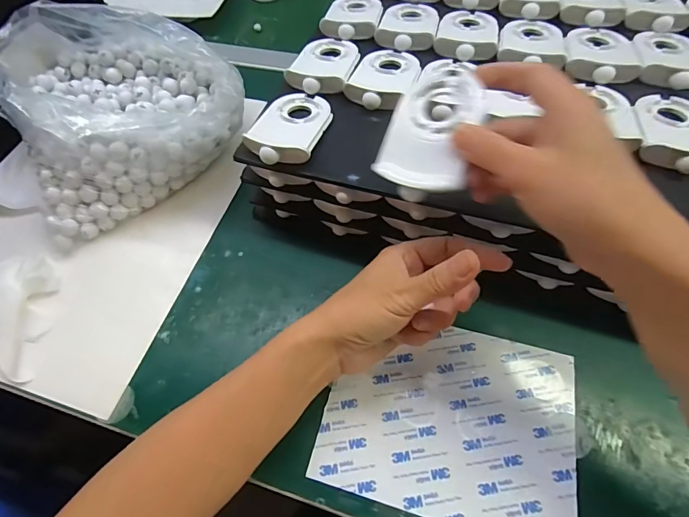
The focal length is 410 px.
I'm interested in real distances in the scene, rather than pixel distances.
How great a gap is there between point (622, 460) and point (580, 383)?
0.053 m

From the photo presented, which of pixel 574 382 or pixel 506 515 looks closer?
pixel 506 515

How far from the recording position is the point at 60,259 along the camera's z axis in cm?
38.8

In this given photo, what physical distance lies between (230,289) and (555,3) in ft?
1.420

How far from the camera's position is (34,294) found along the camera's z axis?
1.182ft

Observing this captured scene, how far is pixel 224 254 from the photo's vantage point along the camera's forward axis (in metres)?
0.390

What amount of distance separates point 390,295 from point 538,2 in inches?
14.54

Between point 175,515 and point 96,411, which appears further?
point 96,411

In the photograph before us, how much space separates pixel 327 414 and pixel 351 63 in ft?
1.027

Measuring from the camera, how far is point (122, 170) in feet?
1.227

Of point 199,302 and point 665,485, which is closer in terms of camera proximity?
point 665,485

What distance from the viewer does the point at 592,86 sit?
36.4 cm

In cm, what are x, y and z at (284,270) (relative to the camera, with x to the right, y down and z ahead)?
(-5.6, 1.1, 38.2)

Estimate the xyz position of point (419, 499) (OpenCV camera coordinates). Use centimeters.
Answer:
(4.9, 16.0, 28.1)

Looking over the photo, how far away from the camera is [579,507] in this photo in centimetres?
27.7

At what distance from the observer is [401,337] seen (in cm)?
28.8

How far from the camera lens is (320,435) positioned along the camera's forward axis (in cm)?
30.3

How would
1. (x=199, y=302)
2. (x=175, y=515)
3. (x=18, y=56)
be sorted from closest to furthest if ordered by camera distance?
(x=175, y=515)
(x=199, y=302)
(x=18, y=56)

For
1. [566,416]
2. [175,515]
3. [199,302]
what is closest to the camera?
[175,515]

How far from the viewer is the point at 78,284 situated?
1.232 ft

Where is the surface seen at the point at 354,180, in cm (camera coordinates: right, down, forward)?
(0.7, -6.1, 32.2)

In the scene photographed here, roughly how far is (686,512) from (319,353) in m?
0.256

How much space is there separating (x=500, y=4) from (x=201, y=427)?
0.483 m
